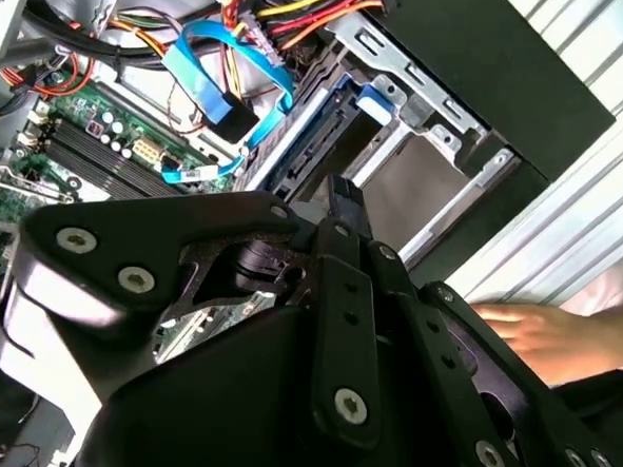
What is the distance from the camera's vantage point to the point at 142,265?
7.4 cm

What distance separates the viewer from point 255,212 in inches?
4.30

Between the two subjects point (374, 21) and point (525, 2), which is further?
point (525, 2)

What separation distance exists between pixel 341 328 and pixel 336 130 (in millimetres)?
130

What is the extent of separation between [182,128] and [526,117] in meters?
0.249

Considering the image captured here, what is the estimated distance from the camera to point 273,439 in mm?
63

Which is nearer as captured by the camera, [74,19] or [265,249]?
[265,249]

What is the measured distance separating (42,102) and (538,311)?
489mm

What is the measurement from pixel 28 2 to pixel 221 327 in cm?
30.2

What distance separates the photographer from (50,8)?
22.1 centimetres

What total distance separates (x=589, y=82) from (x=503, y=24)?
0.245 meters

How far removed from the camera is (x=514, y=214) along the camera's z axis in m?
0.193

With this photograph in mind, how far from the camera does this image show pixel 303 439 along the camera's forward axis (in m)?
0.062

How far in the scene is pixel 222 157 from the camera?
345mm

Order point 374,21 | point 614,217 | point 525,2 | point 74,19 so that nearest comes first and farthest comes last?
point 374,21
point 74,19
point 525,2
point 614,217

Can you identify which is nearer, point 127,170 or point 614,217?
point 127,170

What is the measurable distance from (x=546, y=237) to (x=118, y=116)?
39.9cm

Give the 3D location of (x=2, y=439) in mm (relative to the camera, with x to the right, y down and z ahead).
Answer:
(-228, 152, 305)

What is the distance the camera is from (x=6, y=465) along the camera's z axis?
30.2 centimetres

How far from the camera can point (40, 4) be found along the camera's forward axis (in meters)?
0.210

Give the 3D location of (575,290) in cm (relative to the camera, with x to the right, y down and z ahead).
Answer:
(28.0, 6.1, 44.0)

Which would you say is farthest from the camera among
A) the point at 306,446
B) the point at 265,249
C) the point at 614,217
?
the point at 614,217

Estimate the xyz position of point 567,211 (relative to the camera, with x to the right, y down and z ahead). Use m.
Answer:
(0.243, -0.021, 0.393)
